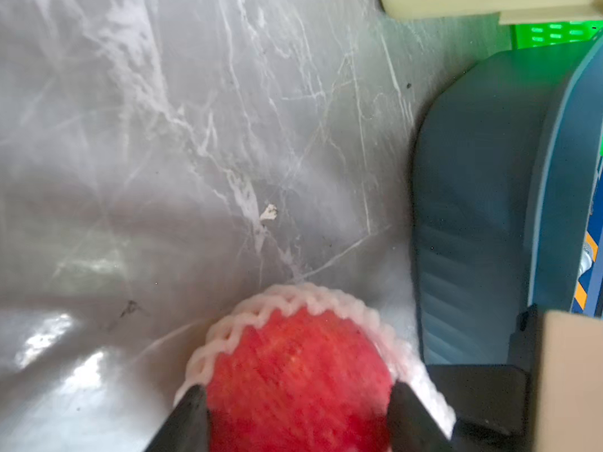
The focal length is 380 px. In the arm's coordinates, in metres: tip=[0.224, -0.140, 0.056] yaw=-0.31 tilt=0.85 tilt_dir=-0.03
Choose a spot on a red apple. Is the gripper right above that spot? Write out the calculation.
Red apple: at (299, 402)
Going straight down, the gripper lands at: (301, 404)
Error right in the image ≈ -0.003 m
Error up in the image ≈ 0.003 m
Image right, in the arm's axes = (cos(yaw), sin(yaw)) = (cos(-0.31), sin(-0.31)) = (0.952, -0.305)
Image up, in the arm's axes = (-sin(yaw), cos(yaw)) = (0.305, 0.952)
Move = error right × image right + error up × image up = -0.003 × (0.952, -0.305) + 0.003 × (0.305, 0.952) = (-0.002, 0.004) m
Target = tip + move = (0.224, -0.140) + (-0.002, 0.004) = (0.222, -0.136) m
Length of the move = √((-0.002)² + 0.004²) = 0.004 m
Lined up (within 0.02 m)? 0.004 < 0.02, so yes
